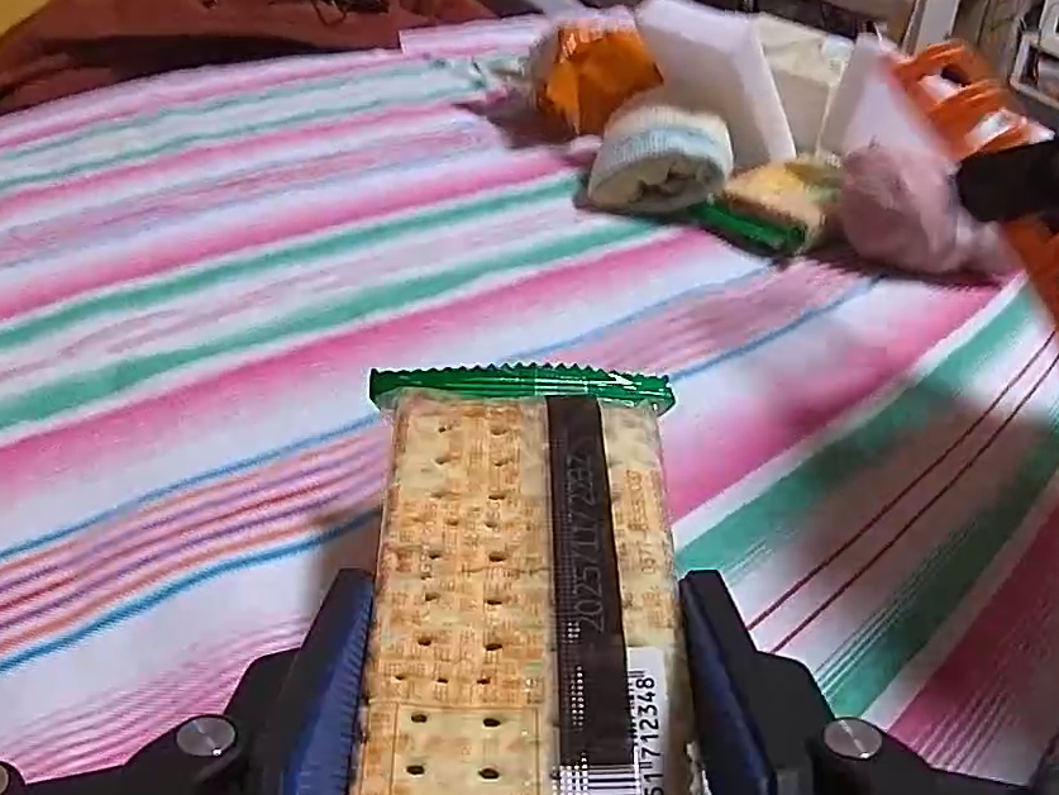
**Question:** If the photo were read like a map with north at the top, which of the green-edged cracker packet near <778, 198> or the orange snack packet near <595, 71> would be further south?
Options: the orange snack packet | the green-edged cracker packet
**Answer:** the green-edged cracker packet

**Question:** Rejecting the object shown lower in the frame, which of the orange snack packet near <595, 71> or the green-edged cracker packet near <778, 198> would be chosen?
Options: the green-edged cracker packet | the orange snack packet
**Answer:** the orange snack packet

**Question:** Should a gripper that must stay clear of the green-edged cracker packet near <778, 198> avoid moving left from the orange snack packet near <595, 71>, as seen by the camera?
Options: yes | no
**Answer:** no

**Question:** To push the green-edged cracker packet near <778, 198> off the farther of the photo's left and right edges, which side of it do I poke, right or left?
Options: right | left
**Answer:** right

